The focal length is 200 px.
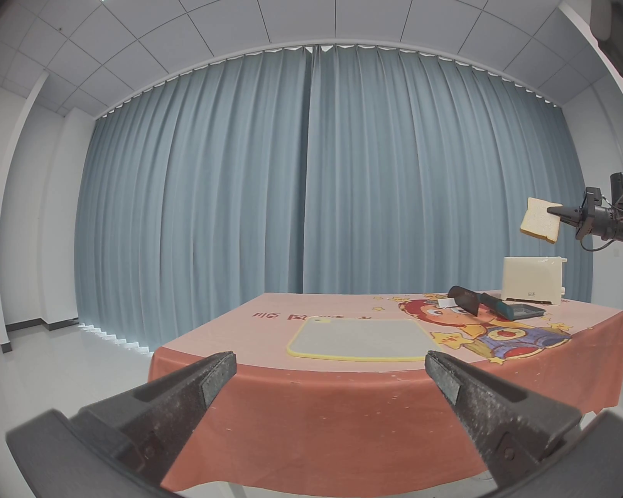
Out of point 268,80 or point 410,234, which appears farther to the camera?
point 268,80

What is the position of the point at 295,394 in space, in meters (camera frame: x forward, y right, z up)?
(0.211, -0.022, -0.177)

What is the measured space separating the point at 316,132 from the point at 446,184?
3.286 ft

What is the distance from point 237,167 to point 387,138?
1.11 metres

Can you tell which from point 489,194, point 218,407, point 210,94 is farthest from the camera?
point 210,94

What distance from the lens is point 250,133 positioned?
1397mm

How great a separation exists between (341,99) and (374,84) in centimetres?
34.5

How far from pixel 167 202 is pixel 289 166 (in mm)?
1062

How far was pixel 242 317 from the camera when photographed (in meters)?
0.48

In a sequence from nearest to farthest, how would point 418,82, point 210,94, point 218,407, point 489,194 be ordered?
point 218,407
point 489,194
point 418,82
point 210,94

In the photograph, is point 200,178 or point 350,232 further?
point 200,178

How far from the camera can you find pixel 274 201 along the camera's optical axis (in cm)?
134.2

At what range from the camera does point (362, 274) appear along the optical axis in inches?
50.28

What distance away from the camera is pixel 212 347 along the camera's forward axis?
0.975 feet

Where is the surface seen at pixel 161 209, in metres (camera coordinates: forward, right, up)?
(1.463, -1.269, 0.341)

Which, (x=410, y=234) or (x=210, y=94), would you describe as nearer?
(x=410, y=234)

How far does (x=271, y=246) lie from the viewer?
4.357 ft

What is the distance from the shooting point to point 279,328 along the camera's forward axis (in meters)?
0.41

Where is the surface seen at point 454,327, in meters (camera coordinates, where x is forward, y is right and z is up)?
(0.355, 0.308, -0.169)

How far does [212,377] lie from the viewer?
0.08m

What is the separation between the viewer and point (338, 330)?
385 mm

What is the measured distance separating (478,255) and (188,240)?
218.0cm

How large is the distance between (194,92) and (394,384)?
2.48 meters
